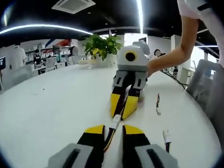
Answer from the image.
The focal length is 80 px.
Of the white round table at pixel 50,108 and the green potted plant at pixel 102,47, the one nearer the lens is the white round table.
Measured from the camera, point 94,74 is 18.6 in away.
The distance between the lens and point 81,62 is 29.3 in.
Point 167,127 is at a depth of 4.2 in.
